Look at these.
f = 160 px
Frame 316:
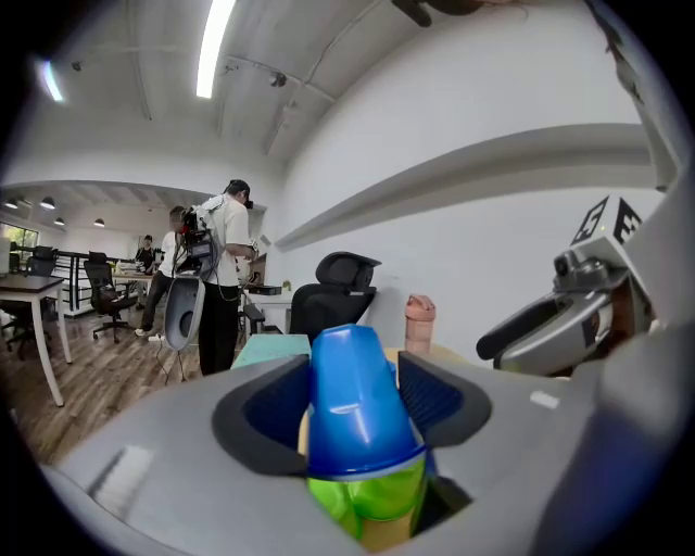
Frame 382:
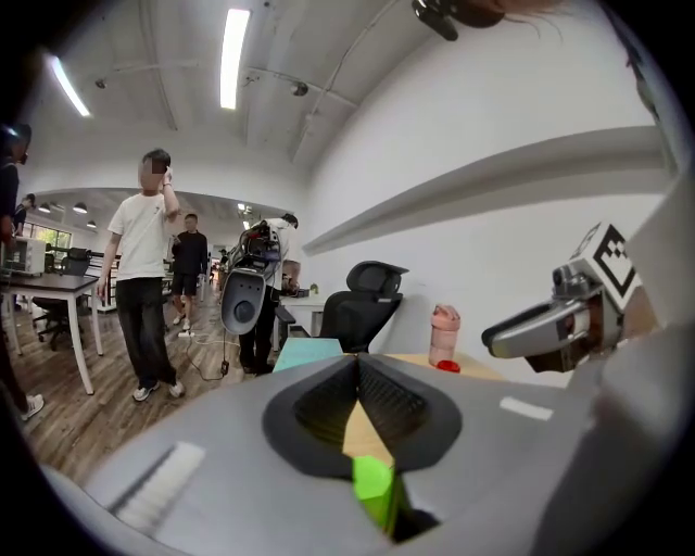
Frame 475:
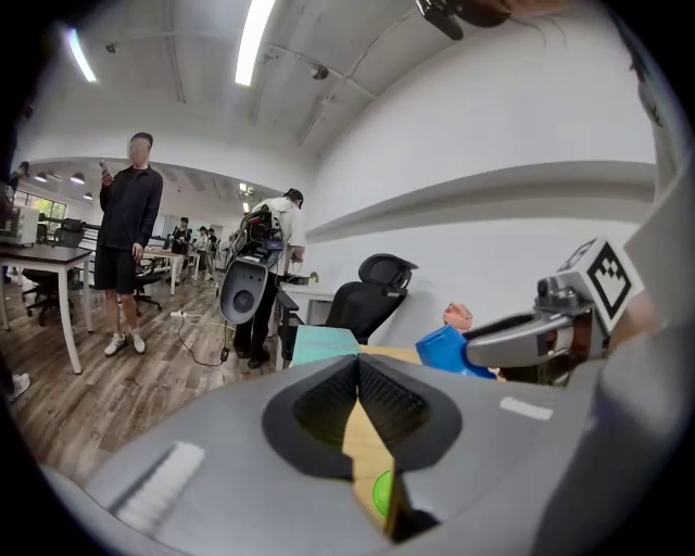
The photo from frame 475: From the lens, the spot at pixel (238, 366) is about 1.12 m away.
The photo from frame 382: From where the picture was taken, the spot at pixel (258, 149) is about 2.31 m away.
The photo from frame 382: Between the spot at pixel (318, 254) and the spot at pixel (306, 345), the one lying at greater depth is the spot at pixel (318, 254).
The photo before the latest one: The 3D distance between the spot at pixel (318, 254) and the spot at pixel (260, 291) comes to 1.37 m.
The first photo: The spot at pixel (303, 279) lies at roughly 1.81 m from the camera.
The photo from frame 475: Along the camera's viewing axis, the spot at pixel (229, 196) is 3.88 m out.
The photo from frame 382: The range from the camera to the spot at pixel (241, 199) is 2.29 m.
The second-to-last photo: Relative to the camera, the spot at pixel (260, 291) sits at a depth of 1.05 m.
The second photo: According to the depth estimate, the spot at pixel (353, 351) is 0.85 m from the camera.
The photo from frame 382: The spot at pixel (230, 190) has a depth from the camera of 2.18 m.
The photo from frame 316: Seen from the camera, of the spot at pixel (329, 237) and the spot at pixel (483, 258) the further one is the spot at pixel (329, 237).
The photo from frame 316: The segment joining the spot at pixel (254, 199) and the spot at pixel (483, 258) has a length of 3.07 m.
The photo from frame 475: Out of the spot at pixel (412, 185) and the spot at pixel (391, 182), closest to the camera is the spot at pixel (412, 185).
